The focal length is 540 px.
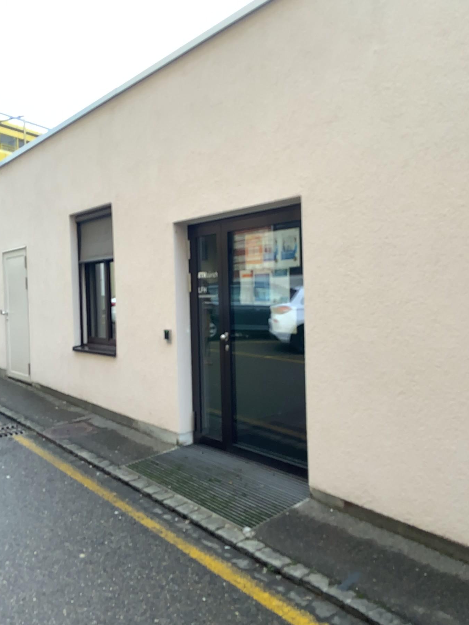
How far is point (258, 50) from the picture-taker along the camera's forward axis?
4122 millimetres

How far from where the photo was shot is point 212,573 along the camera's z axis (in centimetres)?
312

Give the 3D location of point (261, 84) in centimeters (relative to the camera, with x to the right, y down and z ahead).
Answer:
(21, -176, 412)

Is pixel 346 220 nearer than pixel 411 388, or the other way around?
pixel 411 388

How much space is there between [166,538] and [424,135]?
116 inches

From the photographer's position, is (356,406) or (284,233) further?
(284,233)

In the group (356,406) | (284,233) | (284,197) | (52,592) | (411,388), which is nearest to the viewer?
(52,592)

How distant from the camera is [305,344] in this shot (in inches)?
154

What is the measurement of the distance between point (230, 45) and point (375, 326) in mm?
2619

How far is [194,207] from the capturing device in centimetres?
487

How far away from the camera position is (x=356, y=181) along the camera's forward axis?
3.49 meters

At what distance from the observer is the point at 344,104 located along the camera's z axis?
11.6 feet

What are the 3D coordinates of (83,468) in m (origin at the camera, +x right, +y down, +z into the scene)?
(-1.33, 1.37, 4.82)

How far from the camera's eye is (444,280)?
9.97 ft

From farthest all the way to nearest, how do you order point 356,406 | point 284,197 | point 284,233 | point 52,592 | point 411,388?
point 284,233 → point 284,197 → point 356,406 → point 411,388 → point 52,592

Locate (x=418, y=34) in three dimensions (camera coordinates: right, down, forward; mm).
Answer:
(1064, -1601, 3087)

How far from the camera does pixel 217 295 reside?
4.96 metres

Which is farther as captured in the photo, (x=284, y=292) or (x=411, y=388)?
(x=284, y=292)

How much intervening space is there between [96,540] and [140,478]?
41.0 inches

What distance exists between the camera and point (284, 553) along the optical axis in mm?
3276

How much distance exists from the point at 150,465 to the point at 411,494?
2409 mm

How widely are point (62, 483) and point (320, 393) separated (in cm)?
226

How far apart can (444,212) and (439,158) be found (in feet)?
1.01
